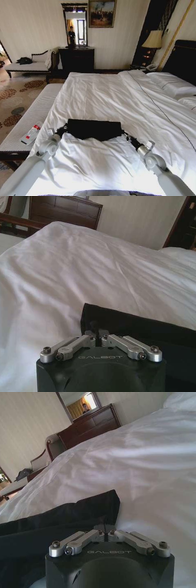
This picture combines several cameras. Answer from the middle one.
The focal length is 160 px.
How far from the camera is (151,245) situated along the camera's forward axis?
355.8 centimetres

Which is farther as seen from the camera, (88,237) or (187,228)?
(187,228)

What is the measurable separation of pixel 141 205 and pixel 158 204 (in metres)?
0.32

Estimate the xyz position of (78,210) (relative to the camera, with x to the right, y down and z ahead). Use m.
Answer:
(-0.314, -1.376, 2.647)

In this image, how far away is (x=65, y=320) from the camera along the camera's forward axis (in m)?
0.28

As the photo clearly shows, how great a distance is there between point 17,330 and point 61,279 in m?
0.21

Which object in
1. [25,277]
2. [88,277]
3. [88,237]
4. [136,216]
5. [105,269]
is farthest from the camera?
[136,216]

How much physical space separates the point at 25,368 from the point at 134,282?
44.0 cm

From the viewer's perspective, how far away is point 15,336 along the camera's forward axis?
0.736 ft

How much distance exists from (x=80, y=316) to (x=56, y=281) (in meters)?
0.15

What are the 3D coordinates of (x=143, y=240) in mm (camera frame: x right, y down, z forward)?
(958, -1126, 3487)

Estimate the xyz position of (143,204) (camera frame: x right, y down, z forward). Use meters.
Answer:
(0.867, -1.716, 3.155)

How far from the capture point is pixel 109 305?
0.39 m

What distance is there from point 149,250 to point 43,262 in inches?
45.00

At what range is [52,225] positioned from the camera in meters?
1.14

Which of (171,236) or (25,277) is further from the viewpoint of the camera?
(171,236)

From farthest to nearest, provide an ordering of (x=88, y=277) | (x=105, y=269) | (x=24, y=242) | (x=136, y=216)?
(x=136, y=216), (x=24, y=242), (x=105, y=269), (x=88, y=277)

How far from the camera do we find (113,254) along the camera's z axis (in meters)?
0.79

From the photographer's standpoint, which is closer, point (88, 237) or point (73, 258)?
point (73, 258)

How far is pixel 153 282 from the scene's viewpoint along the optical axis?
0.62 meters

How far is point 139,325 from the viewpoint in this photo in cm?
28.1

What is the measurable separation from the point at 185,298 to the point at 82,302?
0.39 meters

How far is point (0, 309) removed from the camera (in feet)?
0.83
